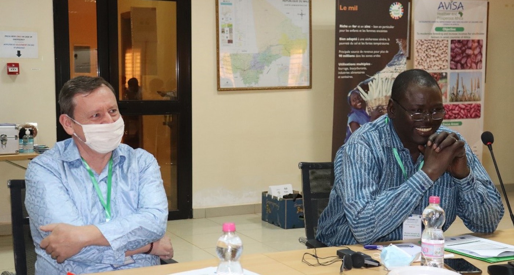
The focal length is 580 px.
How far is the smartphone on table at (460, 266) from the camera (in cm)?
188.4
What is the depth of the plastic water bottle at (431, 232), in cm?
189.0
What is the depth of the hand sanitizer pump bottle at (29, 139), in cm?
478.5
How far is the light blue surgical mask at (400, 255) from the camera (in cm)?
187.3
